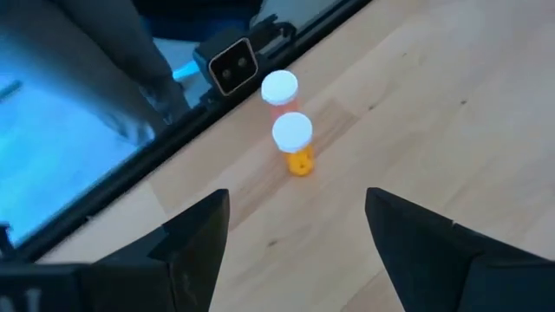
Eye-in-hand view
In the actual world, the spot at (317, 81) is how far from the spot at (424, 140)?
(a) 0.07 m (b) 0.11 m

b

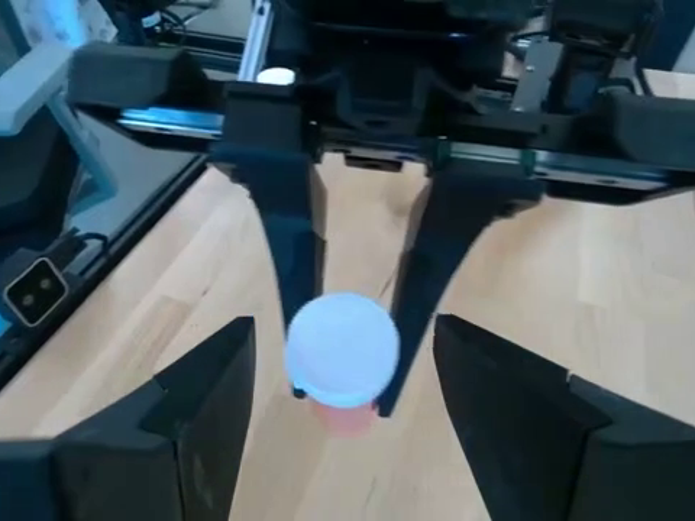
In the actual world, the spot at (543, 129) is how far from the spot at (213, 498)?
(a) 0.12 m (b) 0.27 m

a

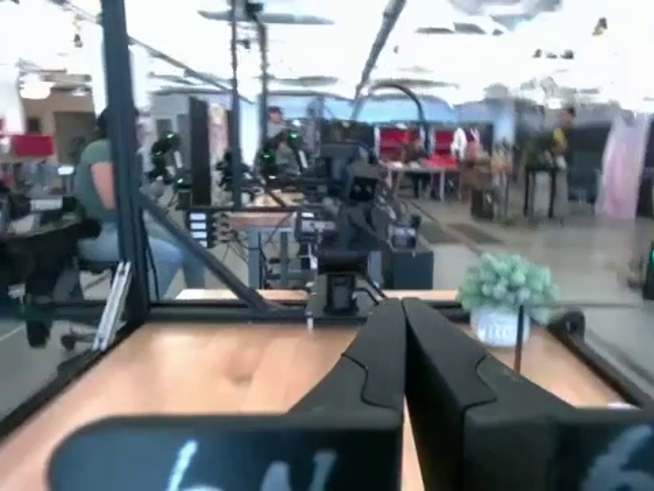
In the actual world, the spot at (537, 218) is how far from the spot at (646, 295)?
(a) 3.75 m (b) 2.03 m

b

